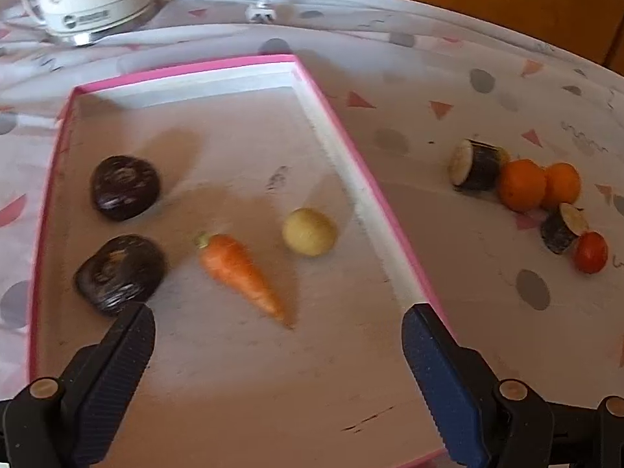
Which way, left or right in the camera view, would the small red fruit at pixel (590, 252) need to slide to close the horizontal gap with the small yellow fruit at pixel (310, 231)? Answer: left
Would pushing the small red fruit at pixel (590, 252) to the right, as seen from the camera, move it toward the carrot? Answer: no
